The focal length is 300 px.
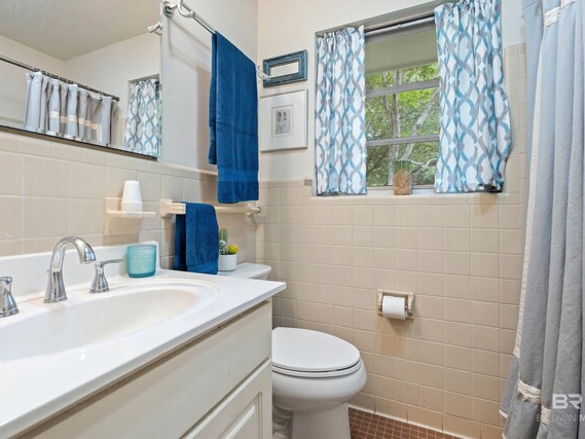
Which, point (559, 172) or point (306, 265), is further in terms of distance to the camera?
point (306, 265)

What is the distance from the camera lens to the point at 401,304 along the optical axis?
53.9 inches

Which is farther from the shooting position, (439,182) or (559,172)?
(439,182)

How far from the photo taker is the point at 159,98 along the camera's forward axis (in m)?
1.15

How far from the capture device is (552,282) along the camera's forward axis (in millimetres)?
919

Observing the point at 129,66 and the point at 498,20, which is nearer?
the point at 129,66

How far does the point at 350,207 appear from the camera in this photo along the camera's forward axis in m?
1.52

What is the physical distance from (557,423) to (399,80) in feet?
5.10

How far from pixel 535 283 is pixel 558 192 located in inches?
12.1

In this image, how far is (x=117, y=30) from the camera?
3.28 feet

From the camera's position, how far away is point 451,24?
4.52 feet

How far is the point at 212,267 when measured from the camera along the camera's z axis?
4.10 feet

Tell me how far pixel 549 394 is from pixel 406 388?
0.61m

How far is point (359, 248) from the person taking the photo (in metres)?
1.50

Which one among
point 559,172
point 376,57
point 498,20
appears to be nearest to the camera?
point 559,172

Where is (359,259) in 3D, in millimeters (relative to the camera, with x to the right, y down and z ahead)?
(338, 204, 1503)

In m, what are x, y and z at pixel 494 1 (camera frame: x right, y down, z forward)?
(0.88, -0.95, 1.30)

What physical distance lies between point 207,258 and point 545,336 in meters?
1.21

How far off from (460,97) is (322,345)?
4.18ft

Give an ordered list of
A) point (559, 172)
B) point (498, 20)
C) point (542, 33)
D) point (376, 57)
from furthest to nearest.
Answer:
point (376, 57) > point (498, 20) > point (542, 33) > point (559, 172)

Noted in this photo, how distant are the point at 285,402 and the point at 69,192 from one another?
1013 mm

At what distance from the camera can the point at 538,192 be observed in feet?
3.26

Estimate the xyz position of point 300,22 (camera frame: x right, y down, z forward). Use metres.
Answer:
(0.05, -1.11, 1.66)
